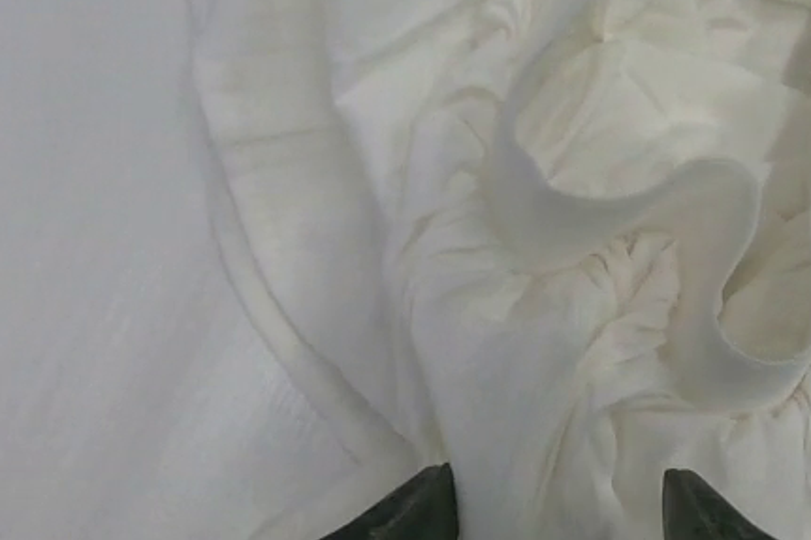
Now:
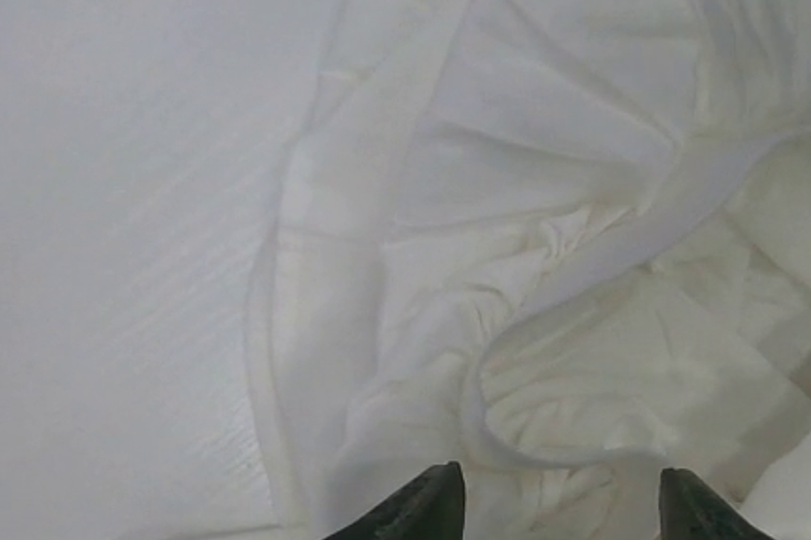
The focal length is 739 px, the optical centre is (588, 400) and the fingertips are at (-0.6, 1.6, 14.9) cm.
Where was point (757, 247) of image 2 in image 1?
out of view
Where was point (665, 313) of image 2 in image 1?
[637, 70]
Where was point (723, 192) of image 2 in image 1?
out of view
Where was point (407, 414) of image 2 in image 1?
[451, 240]
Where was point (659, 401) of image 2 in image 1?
[676, 148]
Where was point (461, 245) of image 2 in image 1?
[417, 64]
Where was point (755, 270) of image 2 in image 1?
out of view
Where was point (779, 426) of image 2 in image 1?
[796, 129]
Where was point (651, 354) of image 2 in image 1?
[643, 118]
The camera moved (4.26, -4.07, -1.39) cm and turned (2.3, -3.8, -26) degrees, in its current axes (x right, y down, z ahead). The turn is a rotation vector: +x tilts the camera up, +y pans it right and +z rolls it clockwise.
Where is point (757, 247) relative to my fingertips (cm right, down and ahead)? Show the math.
In image 1: out of view, so can't triangulate
Estimated depth ≈ 22.7 cm
Right of the camera = (x − centre x) × depth / focal length = (757 − 588) × 22.7 / 739 = 5.2 cm
Down from the camera = (y − centre y) × depth / focal length = (247 − 400) × 22.7 / 739 = -4.7 cm
From the fingertips = (right, down, depth) − fingertips = (5.2, -4.7, 22.7) − (-0.6, 1.6, 14.9) = (5.8, -6.3, 7.8) cm
If I closed now, would that point be between the fingertips? no
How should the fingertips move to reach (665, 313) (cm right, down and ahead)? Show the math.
In image 1: (637, 70)
Lens distortion: small
Without the rotation = (637, 70) rotated by (-2.3, 3.8, 26) degrees = (817, 165)
Parallax in x = 817 − 665 = 152 px
Pixels from centre = 817 − 588 = 229 px
Depth = (focal length × move right − pixels from centre × move ahead) / parallax = (739 × 4.26 − 229 × (-1.39)) / 152 = (3148.14 − (-318.31)) / 152 = 3466.45 / 152 = 22.8 cm
Right of the camera = (x − centre x) × depth / focal length = (665 − 588) × 22.8 / 739 = 2.4 cm
Down from the camera = (y − centre y) × depth / focal length = (313 − 400) × 22.8 / 739 = -2.7 cm
From the fingertips = (right, down, depth) − fingertips = (2.4, -2.7, 22.8) − (-0.6, 1.6, 14.9) = (3.0, -4.3, 7.9) cm
If I closed now, would that point be between the fingertips? no
